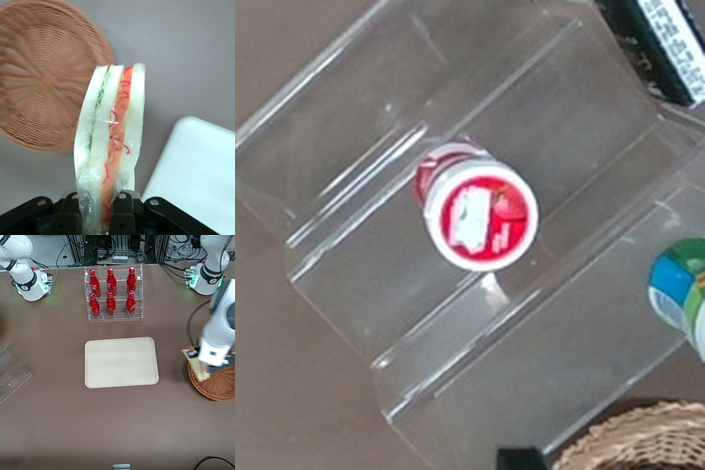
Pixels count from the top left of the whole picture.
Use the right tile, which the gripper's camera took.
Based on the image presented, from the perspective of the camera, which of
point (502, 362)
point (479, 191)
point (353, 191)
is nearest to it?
point (479, 191)

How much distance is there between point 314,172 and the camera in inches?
23.86

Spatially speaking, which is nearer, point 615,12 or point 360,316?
point 615,12

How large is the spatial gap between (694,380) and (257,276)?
312 millimetres

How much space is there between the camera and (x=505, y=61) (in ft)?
1.985

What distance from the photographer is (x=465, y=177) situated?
0.414m

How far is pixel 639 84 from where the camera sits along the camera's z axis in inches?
24.12

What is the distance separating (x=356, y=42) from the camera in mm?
588

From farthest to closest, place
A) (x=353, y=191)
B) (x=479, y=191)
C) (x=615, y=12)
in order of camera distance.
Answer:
(x=353, y=191)
(x=615, y=12)
(x=479, y=191)

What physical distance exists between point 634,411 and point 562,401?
10.8 centimetres

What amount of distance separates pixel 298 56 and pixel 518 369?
239mm

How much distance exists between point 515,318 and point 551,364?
3.5 centimetres

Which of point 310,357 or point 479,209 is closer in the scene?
point 479,209

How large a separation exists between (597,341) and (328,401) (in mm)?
203

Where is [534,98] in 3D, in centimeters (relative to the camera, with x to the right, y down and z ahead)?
(4.2, -8.9, 61.2)

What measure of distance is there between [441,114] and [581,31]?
10.3cm

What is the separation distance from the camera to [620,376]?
0.571m

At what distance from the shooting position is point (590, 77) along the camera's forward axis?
0.618 metres

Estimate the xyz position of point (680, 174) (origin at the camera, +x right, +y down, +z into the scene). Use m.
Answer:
(0.118, -0.036, 0.555)

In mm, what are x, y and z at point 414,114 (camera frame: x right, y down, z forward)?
(-36, -79, 604)

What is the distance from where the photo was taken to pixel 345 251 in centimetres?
60.0

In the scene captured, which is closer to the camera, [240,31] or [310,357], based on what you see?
[240,31]

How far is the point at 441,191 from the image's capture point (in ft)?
1.369
